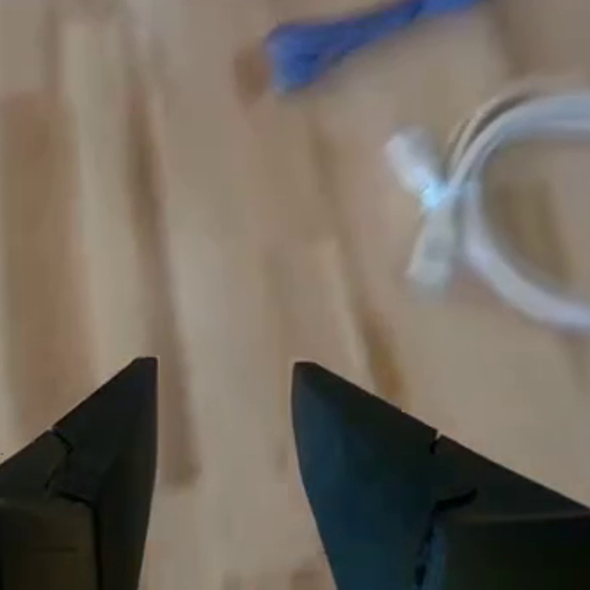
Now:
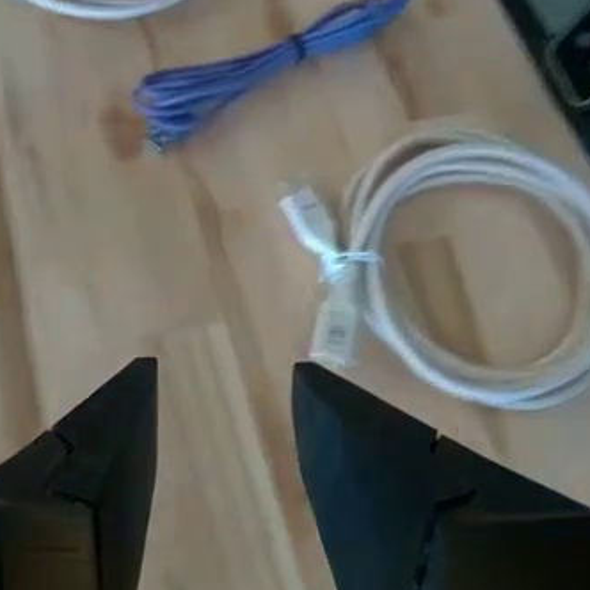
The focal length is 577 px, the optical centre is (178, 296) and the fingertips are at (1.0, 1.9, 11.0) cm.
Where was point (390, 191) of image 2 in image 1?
[492, 134]
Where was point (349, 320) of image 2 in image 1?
[446, 244]
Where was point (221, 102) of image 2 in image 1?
[341, 50]
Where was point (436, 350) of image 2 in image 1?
[525, 277]
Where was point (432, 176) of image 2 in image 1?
[533, 126]
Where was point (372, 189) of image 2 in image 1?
[475, 132]
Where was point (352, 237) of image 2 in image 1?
[453, 174]
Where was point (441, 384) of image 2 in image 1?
[528, 310]
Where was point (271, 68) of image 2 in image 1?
[387, 24]
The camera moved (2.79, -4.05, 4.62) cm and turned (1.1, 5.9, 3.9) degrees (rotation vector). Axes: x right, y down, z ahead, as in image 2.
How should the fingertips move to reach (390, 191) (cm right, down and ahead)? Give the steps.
In image 1: (492, 134)
Lens distortion: small
Corrected for the turn = (492, 134) rotated by (-1.1, -5.9, -3.9) degrees = (407, 135)
Shift in y = 135 - 191 = -56 px
Pixels from centre = 135 - 296 = -161 px
Depth = (focal length * move down - pixels from centre * move ahead) / shift = (577 * (-4.05) - (-161) * 4.62) / (-56) = (-2336.85 - (-743.82)) / (-56) = -1593.03 / (-56) = 28.4 cm
Right of the camera = (x - centre x) * depth / focal length = (390 - 178) * 28.4 / 577 = 10.4 cm
Down from the camera = (y - centre y) * depth / focal length = (191 - 296) * 28.4 / 577 = -5.2 cm
From the fingertips = (right, down, depth) - fingertips = (10.4, -5.2, 28.4) - (1.0, 1.9, 11.0) = (9.4, -7.1, 17.4) cm
Between the fingers? no
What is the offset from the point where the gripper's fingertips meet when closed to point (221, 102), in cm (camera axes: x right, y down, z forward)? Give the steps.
In image 1: (341, 50)
Lens distortion: small
Corrected for the turn = (341, 50) rotated by (-1.1, -5.9, -3.9) degrees = (261, 60)
Shift in y = 60 - 102 = -42 px
Pixels from centre = 60 - 296 = -236 px
Depth = (focal length * move down - pixels from centre * move ahead) / shift = (577 * (-4.05) - (-236) * 4.62) / (-42) = (-2336.85 - (-1090.32)) / (-42) = -1246.53 / (-42) = 29.7 cm
Right of the camera = (x - centre x) * depth / focal length = (221 - 178) * 29.7 / 577 = 2.2 cm
Down from the camera = (y - centre y) * depth / focal length = (102 - 296) * 29.7 / 577 = -10.0 cm
From the fingertips = (right, down, depth) - fingertips = (2.2, -10.0, 29.7) - (1.0, 1.9, 11.0) = (1.2, -11.9, 18.7) cm
Between the fingers? no
